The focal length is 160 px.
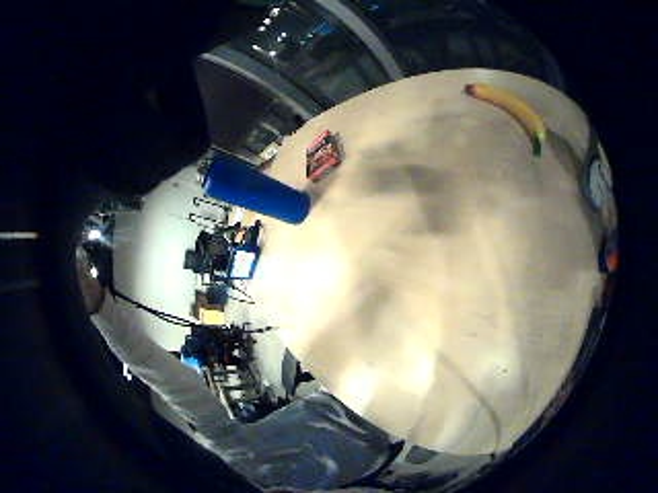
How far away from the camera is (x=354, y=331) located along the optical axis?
0.20 metres

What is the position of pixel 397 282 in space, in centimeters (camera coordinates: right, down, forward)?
(8.1, 7.1, 18.0)

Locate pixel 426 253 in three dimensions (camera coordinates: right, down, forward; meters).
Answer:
(0.109, 0.034, 0.165)

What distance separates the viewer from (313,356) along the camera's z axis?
23.4 centimetres

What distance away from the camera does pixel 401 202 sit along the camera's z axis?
8.03 inches

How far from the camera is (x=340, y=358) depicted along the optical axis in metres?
0.20

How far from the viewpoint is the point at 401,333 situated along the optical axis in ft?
0.51

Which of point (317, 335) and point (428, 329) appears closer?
point (428, 329)

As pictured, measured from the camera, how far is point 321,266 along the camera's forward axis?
0.28 meters

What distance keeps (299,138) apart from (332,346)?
2.147ft

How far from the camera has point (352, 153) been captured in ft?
1.00

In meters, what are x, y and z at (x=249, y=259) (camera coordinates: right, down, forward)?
(-0.287, 0.123, 0.509)

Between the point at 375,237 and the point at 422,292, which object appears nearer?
the point at 422,292

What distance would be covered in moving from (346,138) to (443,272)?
327 mm

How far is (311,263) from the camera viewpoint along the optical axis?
0.30 m

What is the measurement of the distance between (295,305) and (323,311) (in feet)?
0.29

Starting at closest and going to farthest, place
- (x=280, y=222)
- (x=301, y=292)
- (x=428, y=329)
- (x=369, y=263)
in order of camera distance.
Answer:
(x=428, y=329), (x=369, y=263), (x=301, y=292), (x=280, y=222)

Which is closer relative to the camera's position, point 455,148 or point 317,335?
point 455,148

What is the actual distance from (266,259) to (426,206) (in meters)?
0.45

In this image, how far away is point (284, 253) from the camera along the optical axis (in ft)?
1.27

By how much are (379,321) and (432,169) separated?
211 mm

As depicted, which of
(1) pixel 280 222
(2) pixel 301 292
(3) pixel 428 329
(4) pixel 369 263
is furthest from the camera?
(1) pixel 280 222

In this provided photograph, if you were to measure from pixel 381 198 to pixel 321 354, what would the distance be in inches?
11.00
